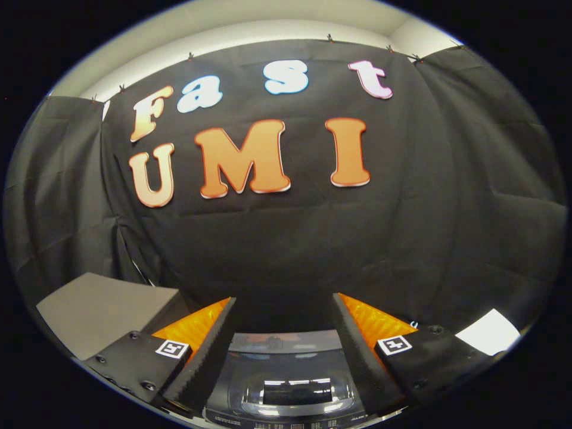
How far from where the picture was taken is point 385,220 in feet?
2.433

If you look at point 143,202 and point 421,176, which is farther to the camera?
point 143,202

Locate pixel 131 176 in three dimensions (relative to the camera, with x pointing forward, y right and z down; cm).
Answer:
(81.5, -85.6, -25.4)

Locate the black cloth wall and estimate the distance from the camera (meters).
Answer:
(286, 239), 0.787 meters

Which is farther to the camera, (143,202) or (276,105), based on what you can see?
(143,202)

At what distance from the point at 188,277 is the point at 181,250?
0.191 m

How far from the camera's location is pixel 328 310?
0.839m

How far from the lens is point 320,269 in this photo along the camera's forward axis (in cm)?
80.0

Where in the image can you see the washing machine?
[286, 364]

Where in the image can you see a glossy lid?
[297, 394]

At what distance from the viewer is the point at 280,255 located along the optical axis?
31.62 inches

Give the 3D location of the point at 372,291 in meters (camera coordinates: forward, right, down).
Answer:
(0.812, 0.421, 0.420)

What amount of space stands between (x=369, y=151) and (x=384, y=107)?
0.899 feet

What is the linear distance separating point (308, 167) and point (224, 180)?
1.128 ft

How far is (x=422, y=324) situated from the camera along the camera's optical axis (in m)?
0.774

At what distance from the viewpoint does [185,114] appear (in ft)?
2.391

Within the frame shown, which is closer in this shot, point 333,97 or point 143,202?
point 333,97

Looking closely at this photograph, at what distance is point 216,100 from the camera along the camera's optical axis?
2.329 feet

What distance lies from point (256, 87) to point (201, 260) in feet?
3.144

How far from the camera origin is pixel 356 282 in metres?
0.808
